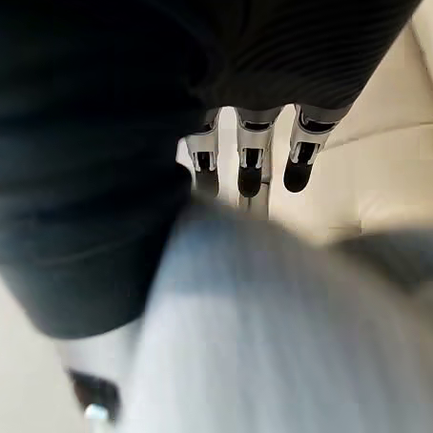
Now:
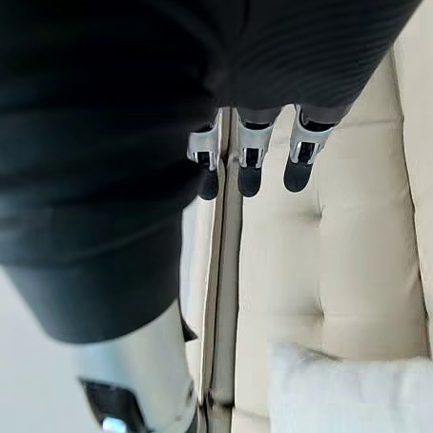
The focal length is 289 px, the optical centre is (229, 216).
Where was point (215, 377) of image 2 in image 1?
out of view
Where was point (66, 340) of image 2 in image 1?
on the gripper
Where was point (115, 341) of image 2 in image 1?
on the gripper
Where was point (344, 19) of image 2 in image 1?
on the gripper
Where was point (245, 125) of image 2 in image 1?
on the gripper
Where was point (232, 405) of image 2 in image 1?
out of view
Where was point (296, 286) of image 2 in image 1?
hidden
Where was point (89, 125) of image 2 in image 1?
on the gripper
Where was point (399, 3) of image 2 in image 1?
on the gripper
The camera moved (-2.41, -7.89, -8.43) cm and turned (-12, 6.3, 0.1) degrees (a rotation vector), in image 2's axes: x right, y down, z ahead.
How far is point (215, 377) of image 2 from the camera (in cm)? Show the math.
Match in image 1: out of view, so can't triangulate
Depth by eye ≈ 63.7 cm
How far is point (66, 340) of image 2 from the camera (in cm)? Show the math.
Match in image 1: it moves with the camera, so can't triangulate
Depth by eye ≈ 7.1 cm
